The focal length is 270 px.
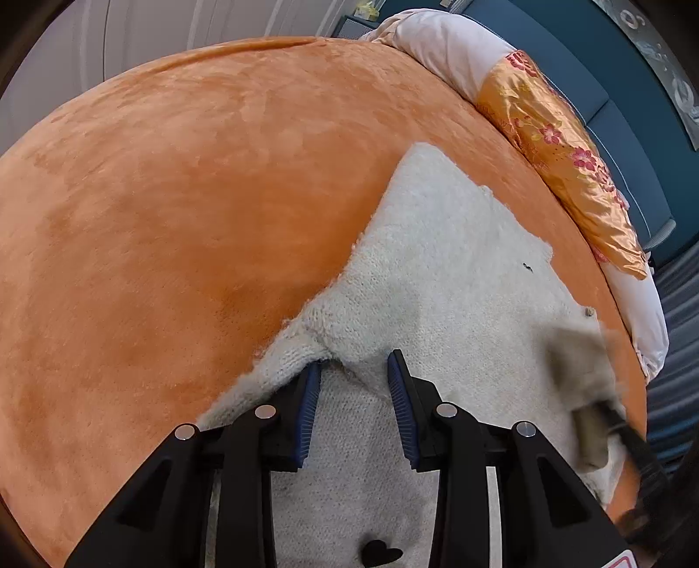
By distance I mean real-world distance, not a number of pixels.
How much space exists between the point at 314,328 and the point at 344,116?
0.199 meters

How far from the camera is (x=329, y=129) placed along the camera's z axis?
0.614 feet

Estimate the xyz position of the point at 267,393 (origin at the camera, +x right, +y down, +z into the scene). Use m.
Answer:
(-0.030, 0.035, 0.088)

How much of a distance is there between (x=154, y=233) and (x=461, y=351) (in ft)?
0.555

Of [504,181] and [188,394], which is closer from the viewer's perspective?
[188,394]

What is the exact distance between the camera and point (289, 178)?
0.148 metres

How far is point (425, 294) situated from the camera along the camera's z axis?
138mm

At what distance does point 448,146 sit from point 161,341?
0.336 meters

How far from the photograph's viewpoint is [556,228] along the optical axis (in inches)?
15.08

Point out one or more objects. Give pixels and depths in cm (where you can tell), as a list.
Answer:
- dark blue headboard (611, 79)
- small white knitted sweater (437, 279): 14.8 cm
- folded quilt (555, 132): 43.9 cm
- orange plush bed cover (174, 197): 11.0 cm

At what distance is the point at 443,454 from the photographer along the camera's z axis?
63 mm

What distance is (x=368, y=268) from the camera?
0.122 metres

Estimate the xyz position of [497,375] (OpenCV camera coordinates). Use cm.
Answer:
(9.2, 5.2, 14.9)

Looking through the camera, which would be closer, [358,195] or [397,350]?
[397,350]

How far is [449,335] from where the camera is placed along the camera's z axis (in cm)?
14.0

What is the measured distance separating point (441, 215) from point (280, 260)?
0.353 ft

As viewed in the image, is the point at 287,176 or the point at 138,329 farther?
the point at 287,176

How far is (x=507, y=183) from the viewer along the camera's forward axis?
1.090ft
